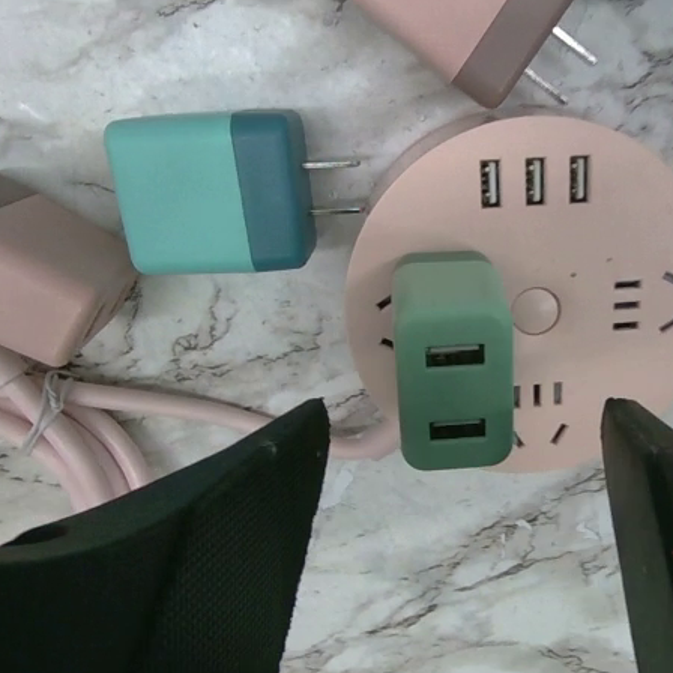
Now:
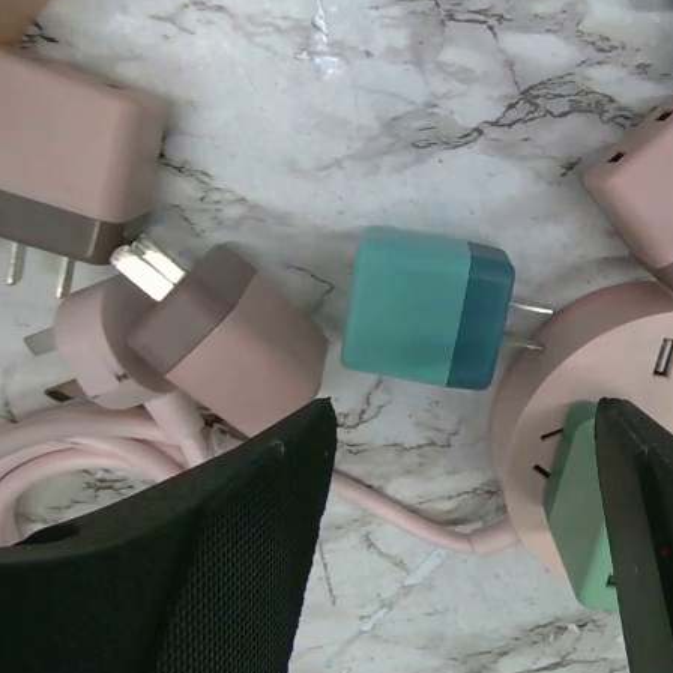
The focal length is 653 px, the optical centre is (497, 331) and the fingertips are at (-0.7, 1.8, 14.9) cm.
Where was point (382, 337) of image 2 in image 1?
[165, 230]
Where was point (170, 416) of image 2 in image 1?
out of view
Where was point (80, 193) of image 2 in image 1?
out of view
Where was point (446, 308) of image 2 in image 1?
[221, 184]
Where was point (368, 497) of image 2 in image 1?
[250, 421]
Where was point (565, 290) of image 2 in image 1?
[386, 144]
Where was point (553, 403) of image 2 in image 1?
[376, 264]
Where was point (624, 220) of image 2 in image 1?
[400, 35]
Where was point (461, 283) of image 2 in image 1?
[227, 151]
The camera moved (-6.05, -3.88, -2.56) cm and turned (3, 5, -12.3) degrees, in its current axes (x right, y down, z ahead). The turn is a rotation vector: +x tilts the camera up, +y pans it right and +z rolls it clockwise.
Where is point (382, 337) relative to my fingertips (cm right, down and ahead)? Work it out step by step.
Match in image 1: (165, 230)
Lens distortion: small
Without the rotation = (165, 230) rotated by (-3, -5, 12.3) degrees = (121, 183)
Shift in x = 121 - 382 = -261 px
Pixels from centre = 121 - 497 = -376 px
Depth = (focal length · move right - pixels from centre · move ahead) / shift = (653 · (-6.05) - (-376) · (-2.56)) / (-261) = (-3950.65 - 962.56) / (-261) = -4913.21 / (-261) = 18.8 cm
Right of the camera = (x - centre x) · depth / focal length = (382 - 497) · 18.8 / 653 = -3.3 cm
Down from the camera = (y - centre y) · depth / focal length = (337 - 331) · 18.8 / 653 = 0.2 cm
Offset = (right, down, depth) - fingertips = (-3.3, 0.2, 18.8) - (-0.7, 1.8, 14.9) = (-2.6, -1.6, 3.9) cm
Between the fingers? no
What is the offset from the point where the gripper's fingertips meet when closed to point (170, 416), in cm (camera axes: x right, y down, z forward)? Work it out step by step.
Match in image 1: out of view, so can't triangulate
Depth by eye ≈ 18.8 cm
Right of the camera = (x - centre x) · depth / focal length = (170 - 497) · 18.8 / 653 = -9.4 cm
Down from the camera = (y - centre y) · depth / focal length = (416 - 331) · 18.8 / 653 = 2.4 cm
Offset = (right, down, depth) - fingertips = (-9.4, 2.4, 18.8) - (-0.7, 1.8, 14.9) = (-8.7, 0.6, 3.9) cm
Between the fingers? no
